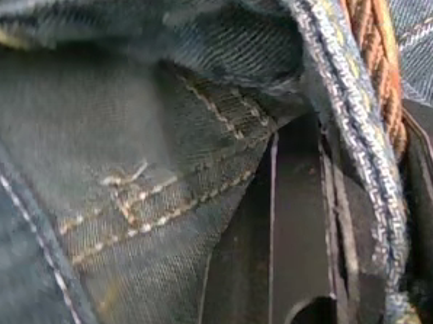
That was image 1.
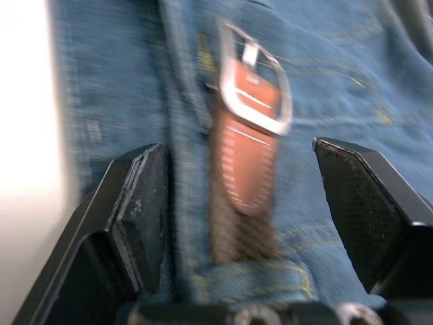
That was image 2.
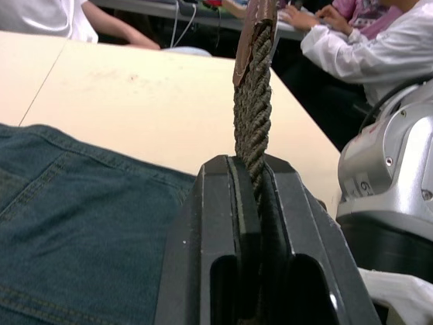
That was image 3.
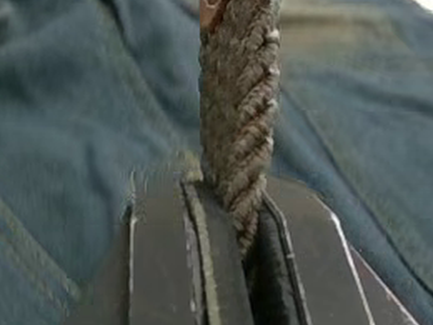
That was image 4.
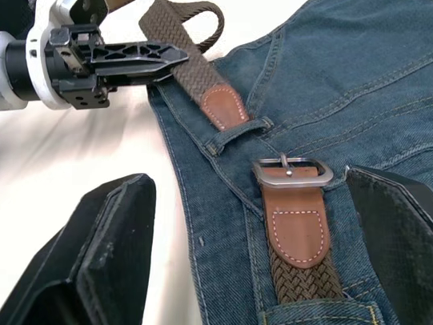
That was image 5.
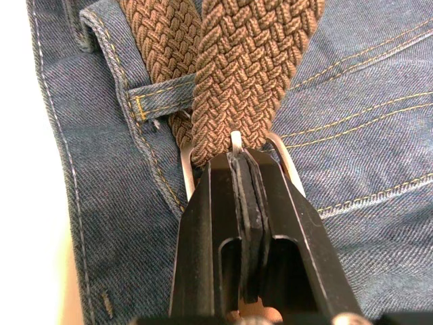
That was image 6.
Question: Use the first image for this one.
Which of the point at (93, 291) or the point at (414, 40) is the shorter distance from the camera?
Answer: point at (93, 291)

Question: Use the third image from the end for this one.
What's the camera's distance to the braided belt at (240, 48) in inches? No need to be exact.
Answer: 3

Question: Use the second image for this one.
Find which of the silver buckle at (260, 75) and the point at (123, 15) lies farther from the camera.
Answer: silver buckle at (260, 75)

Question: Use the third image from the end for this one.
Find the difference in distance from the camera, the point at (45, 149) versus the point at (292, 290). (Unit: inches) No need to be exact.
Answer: 8

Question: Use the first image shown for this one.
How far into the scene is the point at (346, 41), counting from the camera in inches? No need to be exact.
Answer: 3

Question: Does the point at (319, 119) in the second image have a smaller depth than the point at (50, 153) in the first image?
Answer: No

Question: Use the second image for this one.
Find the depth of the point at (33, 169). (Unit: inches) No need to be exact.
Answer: 3

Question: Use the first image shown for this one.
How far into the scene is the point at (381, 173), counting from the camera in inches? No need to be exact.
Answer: 3

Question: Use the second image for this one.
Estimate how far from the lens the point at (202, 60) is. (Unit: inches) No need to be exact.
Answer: 4

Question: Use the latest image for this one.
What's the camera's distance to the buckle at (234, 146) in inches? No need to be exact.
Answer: 4

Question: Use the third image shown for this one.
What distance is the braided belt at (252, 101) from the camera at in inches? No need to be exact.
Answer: 3

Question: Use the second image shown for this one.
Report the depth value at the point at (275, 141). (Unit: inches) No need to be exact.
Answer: 5

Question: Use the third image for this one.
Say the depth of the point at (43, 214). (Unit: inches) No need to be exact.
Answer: 10

